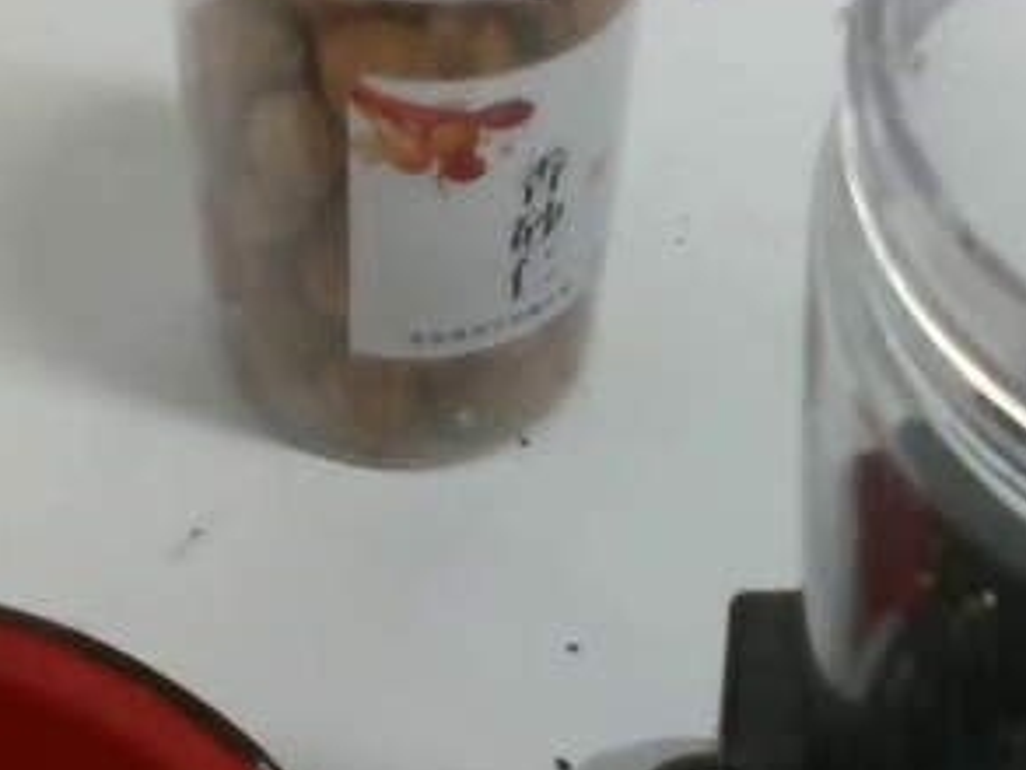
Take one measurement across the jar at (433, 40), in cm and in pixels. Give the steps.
Real size ≈ 6.0 cm
Endpoints: (180, 40), (632, 40)
Size in the image = 632 - 180 = 452 px
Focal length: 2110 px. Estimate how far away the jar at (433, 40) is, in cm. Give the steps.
Depth = focal length · real size / size in the image = 2110 · 6.0 / 452 = 28.0 cm
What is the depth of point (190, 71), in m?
0.294
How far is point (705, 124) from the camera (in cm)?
39.6
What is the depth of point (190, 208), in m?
0.366
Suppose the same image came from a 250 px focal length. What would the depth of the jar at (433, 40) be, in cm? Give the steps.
Depth = focal length · real size / size in the image = 250 · 6.0 / 452 = 3.3 cm
